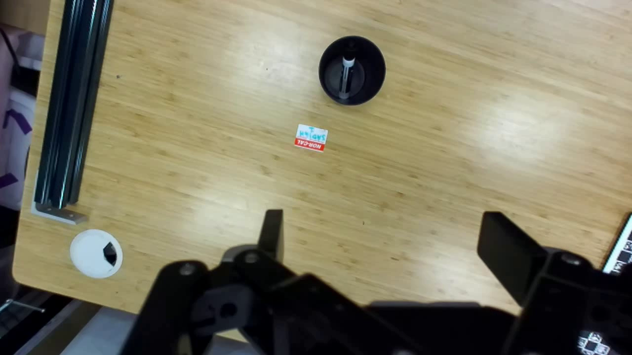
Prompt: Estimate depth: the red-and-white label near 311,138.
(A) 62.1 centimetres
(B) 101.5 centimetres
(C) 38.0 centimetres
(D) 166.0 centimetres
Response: (A)

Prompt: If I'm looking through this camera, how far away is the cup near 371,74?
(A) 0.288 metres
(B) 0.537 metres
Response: (B)

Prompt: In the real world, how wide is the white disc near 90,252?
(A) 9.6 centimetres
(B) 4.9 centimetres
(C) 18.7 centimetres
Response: (A)

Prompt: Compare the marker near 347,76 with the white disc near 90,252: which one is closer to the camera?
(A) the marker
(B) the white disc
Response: (A)

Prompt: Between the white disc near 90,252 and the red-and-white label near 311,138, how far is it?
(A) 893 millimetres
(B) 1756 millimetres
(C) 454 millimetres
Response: (C)

